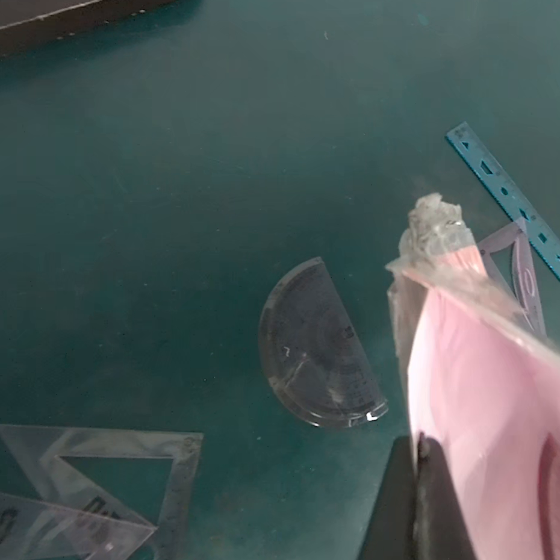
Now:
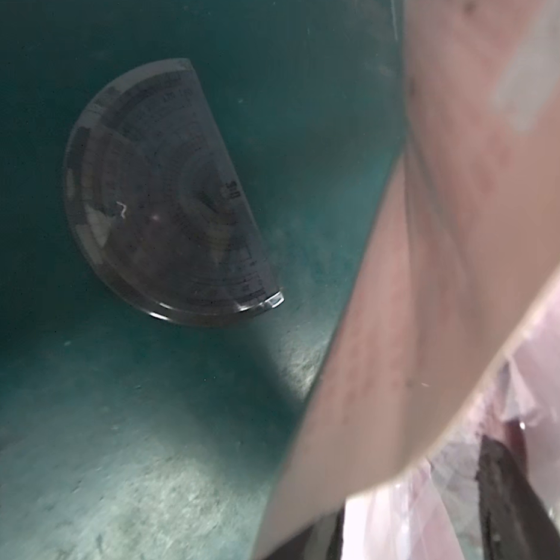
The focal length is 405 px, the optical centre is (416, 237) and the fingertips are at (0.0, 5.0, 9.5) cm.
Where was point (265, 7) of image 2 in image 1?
[362, 215]
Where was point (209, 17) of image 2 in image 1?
[331, 230]
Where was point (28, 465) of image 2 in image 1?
[238, 519]
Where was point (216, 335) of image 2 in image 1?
[344, 436]
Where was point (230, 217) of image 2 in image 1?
[348, 350]
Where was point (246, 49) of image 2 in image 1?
[352, 243]
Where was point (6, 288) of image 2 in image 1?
[231, 404]
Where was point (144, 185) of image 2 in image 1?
[298, 335]
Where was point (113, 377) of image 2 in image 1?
[282, 463]
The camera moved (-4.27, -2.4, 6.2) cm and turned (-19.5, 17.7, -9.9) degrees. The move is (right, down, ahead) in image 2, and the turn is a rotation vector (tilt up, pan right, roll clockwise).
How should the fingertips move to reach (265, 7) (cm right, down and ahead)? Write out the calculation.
Same point in image 1: (362, 215)
Lens distortion: small
With the camera's turn undone = (362, 215) rotated by (19.5, -17.7, 9.9) degrees = (232, 34)
Parallax in x = 232 − 265 = -33 px
Pixels from centre = 232 − 416 = -184 px
Depth = (focal length × move right − pixels from centre × move ahead) / parallax = (405 × (-4.27) − (-184) × 6.2) / (-33) = (-1729.35 − (-1140.8)) / (-33) = -588.55 / (-33) = 17.8 cm
Right of the camera ≈ -6.7 cm
Down from the camera ≈ -9.4 cm
From the fingertips = (right, down, depth) − fingertips = (-6.7, -9.4, 17.8) − (0.0, 5.0, 9.5) = (-6.7, -14.4, 8.3) cm
Between the fingers? no
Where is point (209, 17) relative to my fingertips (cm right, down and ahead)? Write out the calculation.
Same point in image 1: (331, 230)
Lens distortion: small, but non-square pixels can throw off triangulation
Depth by eye ≈ 16.1 cm
Right of the camera ≈ -8.2 cm
Down from the camera ≈ -8.2 cm
From the fingertips = (right, down, depth) − fingertips = (-8.2, -8.2, 16.1) − (0.0, 5.0, 9.5) = (-8.2, -13.2, 6.6) cm
Between the fingers? no
